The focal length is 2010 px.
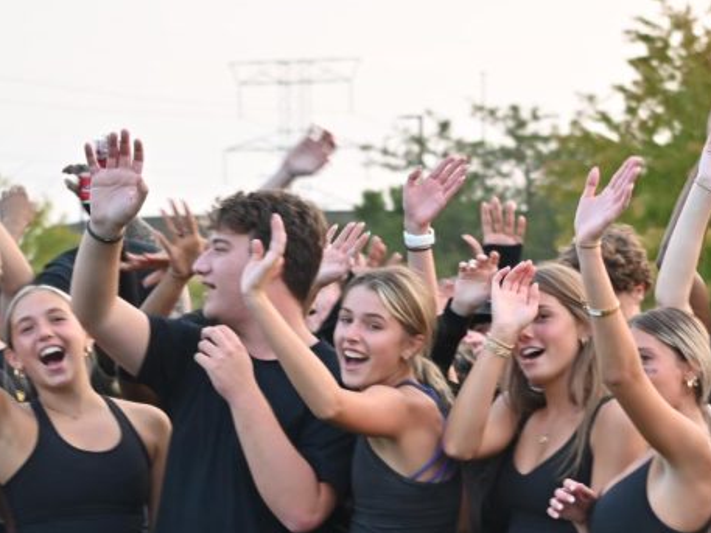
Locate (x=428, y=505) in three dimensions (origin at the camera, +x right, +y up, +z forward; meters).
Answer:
(0.21, -0.68, 5.72)

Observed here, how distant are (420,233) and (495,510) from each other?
1353 mm

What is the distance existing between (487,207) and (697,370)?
1984 mm

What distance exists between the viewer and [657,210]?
97.5 ft

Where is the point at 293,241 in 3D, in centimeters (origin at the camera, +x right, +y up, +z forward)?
(-18, 7, 605)

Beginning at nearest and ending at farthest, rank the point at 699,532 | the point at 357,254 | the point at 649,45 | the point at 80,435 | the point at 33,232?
the point at 699,532 < the point at 80,435 < the point at 357,254 < the point at 649,45 < the point at 33,232

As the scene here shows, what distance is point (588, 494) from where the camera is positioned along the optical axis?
537 centimetres

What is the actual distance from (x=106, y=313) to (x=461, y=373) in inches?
61.5

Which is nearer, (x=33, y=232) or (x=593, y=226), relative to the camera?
(x=593, y=226)

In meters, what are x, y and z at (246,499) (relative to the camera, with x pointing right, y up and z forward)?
(-0.31, -0.68, 5.84)

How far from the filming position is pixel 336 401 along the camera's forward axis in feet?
18.4

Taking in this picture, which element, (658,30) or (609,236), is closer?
(609,236)

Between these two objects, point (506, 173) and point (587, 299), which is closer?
point (587, 299)

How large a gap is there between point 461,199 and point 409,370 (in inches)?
2110

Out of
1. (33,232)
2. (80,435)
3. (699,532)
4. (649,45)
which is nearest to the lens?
(699,532)

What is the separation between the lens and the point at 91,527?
6117 mm

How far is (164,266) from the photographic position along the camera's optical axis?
24.7 feet

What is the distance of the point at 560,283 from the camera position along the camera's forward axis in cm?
578

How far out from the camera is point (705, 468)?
5.09 metres

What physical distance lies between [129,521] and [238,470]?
21.0 inches

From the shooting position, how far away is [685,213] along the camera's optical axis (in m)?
6.28

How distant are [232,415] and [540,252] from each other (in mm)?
50447

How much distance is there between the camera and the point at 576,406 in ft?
19.0
